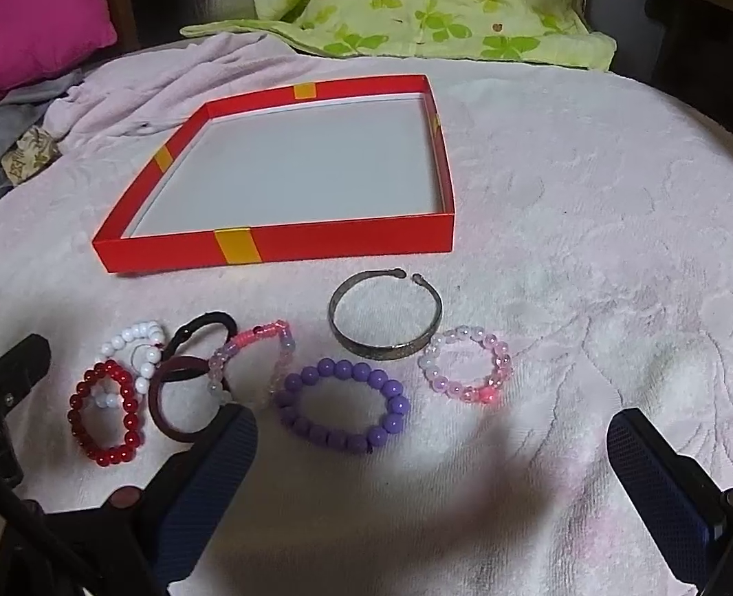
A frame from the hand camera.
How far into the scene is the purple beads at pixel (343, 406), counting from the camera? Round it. Around 20 centimeters.
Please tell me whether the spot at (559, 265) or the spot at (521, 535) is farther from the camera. I think the spot at (559, 265).
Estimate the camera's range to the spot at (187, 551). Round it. I'd say 7 centimeters.
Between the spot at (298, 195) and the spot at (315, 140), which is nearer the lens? The spot at (298, 195) is nearer the lens.
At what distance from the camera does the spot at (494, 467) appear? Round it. 17 centimeters or so.
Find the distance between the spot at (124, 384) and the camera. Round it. Its depth is about 20 centimeters.
